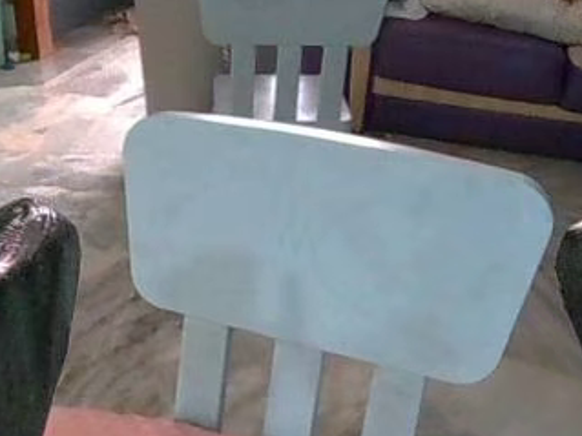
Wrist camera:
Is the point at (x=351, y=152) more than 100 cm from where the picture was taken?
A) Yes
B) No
B)

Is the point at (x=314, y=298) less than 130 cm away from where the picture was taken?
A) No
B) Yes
B)

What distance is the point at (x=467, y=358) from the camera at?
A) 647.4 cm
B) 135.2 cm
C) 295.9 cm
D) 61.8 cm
D)

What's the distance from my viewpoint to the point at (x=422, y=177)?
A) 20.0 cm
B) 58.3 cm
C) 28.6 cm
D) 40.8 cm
B)

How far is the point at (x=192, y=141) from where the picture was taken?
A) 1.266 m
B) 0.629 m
B)

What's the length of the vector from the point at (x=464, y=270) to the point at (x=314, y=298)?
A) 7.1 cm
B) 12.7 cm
B)

